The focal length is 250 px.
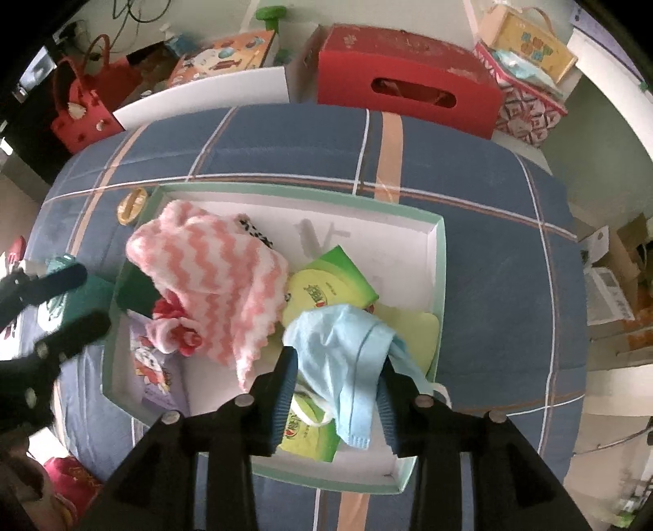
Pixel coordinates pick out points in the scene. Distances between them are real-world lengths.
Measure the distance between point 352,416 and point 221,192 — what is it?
225 mm

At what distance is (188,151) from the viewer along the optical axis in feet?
0.869

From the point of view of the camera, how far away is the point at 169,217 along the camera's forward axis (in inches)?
7.13

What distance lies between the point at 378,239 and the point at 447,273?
2.83 inches

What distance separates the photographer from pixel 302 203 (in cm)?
22.7

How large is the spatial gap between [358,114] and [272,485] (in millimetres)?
436

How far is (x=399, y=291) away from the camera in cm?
21.0

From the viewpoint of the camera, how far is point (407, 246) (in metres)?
0.220

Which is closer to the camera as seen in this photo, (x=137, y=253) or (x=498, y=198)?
(x=137, y=253)

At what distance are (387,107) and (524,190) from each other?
0.865ft

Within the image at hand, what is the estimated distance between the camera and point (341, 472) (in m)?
0.170

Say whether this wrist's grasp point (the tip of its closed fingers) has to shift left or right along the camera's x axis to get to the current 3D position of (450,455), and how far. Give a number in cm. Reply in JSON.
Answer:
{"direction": "right", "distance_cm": 3.2}

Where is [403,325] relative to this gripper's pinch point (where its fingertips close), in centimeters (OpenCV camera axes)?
(5.5, -0.7, 6.0)

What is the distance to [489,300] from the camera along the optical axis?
8.15 inches

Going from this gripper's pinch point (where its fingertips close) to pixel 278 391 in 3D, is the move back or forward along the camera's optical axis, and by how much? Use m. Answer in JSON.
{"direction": "back", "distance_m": 0.045}

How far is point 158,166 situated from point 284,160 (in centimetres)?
19.3

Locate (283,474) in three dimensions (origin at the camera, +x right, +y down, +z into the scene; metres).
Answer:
(-0.037, 0.147, 0.155)

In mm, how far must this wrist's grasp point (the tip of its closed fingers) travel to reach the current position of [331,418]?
62

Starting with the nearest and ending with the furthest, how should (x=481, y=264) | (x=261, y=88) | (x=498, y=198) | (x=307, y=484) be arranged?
1. (x=307, y=484)
2. (x=481, y=264)
3. (x=498, y=198)
4. (x=261, y=88)

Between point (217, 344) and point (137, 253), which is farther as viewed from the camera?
point (217, 344)

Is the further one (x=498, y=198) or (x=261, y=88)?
(x=261, y=88)

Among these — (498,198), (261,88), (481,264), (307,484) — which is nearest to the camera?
(307,484)

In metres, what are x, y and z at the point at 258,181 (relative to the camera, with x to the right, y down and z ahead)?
(-0.077, -0.113, 0.245)

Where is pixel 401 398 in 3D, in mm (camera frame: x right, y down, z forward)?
(25, 40, 81)

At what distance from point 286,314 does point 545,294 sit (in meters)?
0.273

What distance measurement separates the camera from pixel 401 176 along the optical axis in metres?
0.247

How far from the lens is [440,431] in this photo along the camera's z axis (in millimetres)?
62
